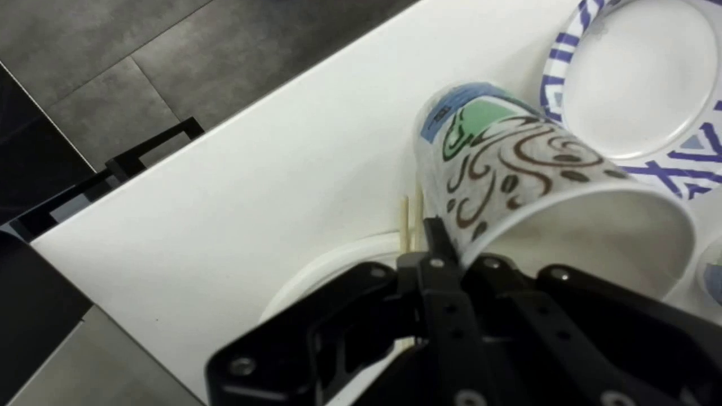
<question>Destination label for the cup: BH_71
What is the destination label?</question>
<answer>The destination label is BH_71.</answer>
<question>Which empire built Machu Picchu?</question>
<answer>The Inca Empire</answer>
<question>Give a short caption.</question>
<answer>Gripper holding a patterned cup</answer>
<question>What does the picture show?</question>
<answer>A black gripper holds a patterned cup over a white surface with plates and thin wooden sticks on it.</answer>
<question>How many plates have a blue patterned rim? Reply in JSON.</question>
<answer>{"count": 1}</answer>
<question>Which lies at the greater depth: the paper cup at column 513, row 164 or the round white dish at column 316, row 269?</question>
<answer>The round white dish</answer>
